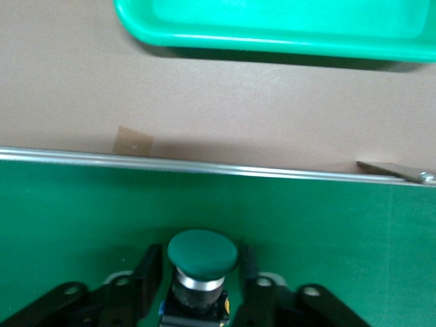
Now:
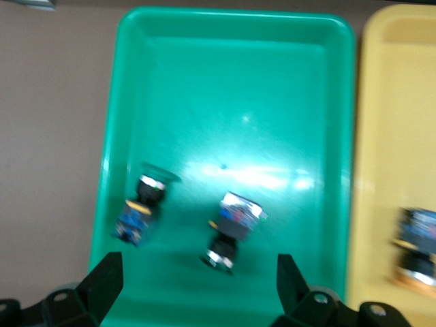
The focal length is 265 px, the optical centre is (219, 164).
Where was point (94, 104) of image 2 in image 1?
out of view
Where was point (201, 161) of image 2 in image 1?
out of view
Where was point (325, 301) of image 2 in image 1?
on the gripper
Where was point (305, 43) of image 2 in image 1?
out of view
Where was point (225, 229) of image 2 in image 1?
out of view
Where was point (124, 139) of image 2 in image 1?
out of view
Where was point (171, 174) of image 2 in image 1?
out of view
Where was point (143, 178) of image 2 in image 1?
out of view
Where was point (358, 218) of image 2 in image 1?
out of view
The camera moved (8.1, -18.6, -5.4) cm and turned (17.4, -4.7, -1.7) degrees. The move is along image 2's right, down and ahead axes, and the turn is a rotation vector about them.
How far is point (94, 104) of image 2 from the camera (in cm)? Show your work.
Match in image 1: out of view, so can't triangulate
Estimated depth ≈ 30.0 cm
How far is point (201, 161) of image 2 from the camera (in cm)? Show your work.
Match in image 1: out of view, so can't triangulate
Estimated depth ≈ 28.8 cm
